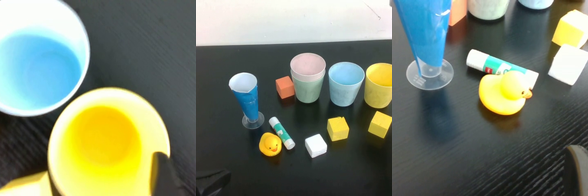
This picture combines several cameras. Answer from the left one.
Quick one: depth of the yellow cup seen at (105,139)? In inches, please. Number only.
9.6
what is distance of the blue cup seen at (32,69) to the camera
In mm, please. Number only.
248
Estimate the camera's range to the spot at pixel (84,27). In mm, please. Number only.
252
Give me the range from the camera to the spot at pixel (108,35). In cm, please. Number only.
25.2
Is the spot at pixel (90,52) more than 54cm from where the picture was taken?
no
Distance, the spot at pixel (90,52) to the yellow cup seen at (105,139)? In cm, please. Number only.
8.9
